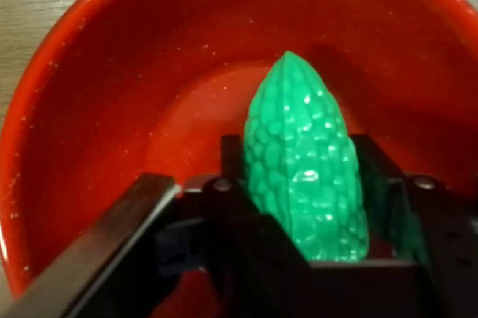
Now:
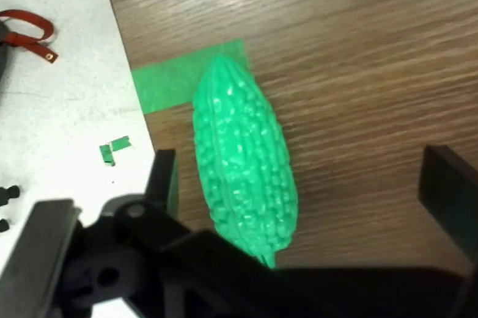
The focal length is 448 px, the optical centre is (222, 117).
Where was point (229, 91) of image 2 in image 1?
moved
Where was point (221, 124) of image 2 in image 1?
moved
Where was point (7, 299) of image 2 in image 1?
on the gripper
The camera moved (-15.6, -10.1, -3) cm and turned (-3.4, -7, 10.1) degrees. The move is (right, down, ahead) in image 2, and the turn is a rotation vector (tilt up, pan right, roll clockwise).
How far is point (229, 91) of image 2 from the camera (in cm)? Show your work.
In image 1: it moved, so can't triangulate
Estimated depth ≈ 20.5 cm
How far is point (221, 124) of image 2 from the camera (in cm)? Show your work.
In image 1: it moved, so can't triangulate
Estimated depth ≈ 20.2 cm
